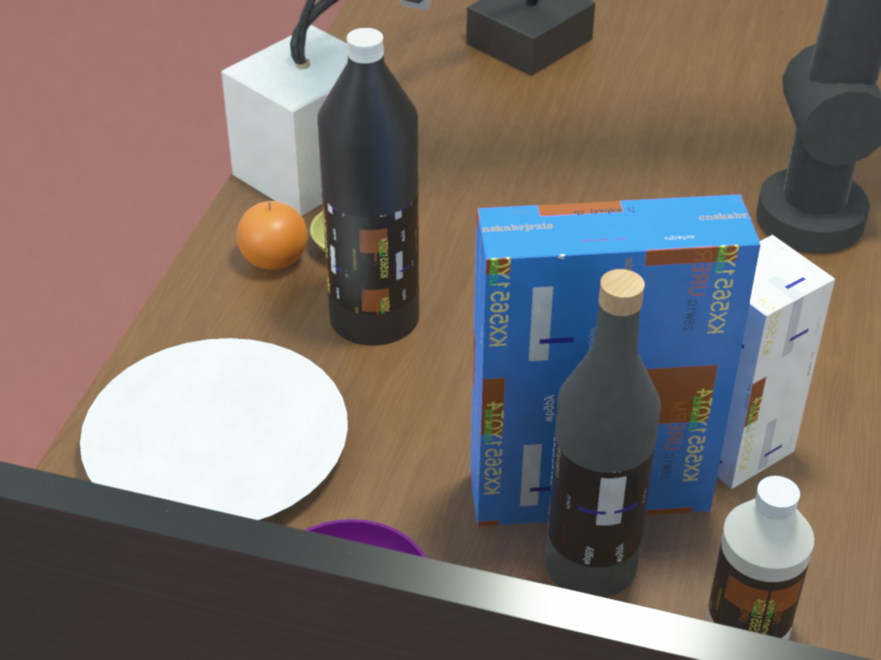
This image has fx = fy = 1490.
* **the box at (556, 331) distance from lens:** 3.6 feet
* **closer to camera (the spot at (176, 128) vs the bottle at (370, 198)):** the bottle at (370, 198)
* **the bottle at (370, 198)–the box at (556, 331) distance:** 0.9 feet
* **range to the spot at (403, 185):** 4.3 feet
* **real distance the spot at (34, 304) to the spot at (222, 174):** 1.5 feet
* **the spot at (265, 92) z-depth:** 4.9 feet
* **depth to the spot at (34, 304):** 7.9 feet
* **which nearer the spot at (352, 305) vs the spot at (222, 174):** the spot at (352, 305)
